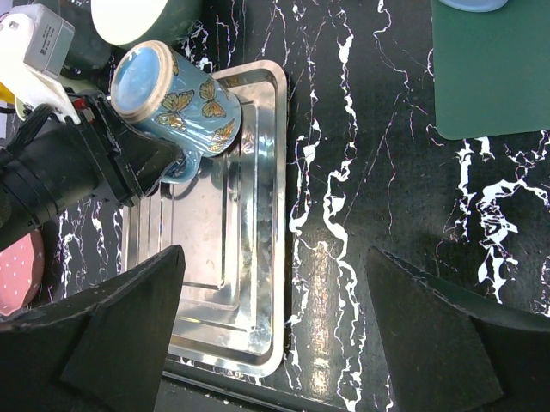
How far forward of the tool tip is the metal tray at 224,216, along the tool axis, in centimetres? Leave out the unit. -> 17.1
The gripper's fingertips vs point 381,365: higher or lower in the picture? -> higher
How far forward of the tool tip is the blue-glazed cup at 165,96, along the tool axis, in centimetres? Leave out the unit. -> 19.2
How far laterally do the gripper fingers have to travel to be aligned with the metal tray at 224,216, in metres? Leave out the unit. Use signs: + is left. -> 0.061
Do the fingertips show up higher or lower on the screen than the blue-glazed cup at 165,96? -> lower
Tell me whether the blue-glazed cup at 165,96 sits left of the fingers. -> yes
